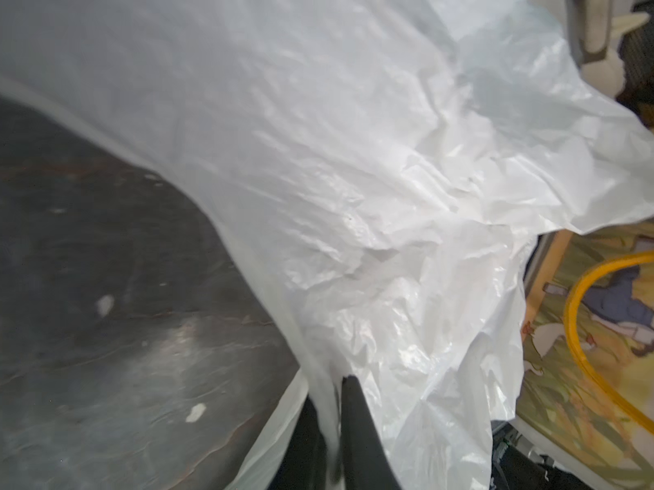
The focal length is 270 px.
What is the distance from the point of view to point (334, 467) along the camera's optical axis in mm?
71

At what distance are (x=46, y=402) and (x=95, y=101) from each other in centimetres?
8.7

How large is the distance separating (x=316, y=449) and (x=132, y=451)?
0.090m

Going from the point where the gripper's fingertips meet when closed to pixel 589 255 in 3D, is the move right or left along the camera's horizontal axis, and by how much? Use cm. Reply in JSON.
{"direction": "right", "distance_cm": 30.0}

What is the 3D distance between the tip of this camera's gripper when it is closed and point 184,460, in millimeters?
80

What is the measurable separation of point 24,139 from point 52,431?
85 millimetres

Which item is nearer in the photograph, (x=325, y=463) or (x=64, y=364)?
(x=325, y=463)

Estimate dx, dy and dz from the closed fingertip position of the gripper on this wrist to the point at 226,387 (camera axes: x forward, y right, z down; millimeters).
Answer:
(32, -47, 12)

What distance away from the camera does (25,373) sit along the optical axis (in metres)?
0.085

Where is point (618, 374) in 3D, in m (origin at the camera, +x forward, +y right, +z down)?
(0.274, 0.297, 0.123)

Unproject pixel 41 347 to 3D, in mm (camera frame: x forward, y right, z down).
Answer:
(85, -85, 29)

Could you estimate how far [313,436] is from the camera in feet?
0.223

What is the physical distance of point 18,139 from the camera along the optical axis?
0.072m

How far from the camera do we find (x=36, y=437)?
0.297 ft

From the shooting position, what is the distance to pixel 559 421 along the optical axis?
0.297 metres

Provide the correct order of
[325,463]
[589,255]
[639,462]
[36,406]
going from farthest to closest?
[589,255]
[639,462]
[36,406]
[325,463]

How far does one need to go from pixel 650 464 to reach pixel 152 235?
431 mm

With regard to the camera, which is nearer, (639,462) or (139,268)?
(139,268)

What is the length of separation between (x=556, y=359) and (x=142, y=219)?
16.19 inches

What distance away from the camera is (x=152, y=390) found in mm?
108

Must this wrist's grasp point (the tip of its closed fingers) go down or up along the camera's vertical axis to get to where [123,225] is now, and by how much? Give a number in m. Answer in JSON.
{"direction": "up", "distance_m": 0.054}

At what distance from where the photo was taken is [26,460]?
0.091 meters

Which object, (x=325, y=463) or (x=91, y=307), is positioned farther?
(x=91, y=307)

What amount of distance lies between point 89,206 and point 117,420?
2.88 inches

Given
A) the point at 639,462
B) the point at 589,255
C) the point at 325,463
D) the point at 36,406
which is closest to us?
the point at 325,463

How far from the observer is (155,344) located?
104 millimetres

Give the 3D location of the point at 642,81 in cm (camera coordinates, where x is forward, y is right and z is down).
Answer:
(32.7, 39.8, -19.3)
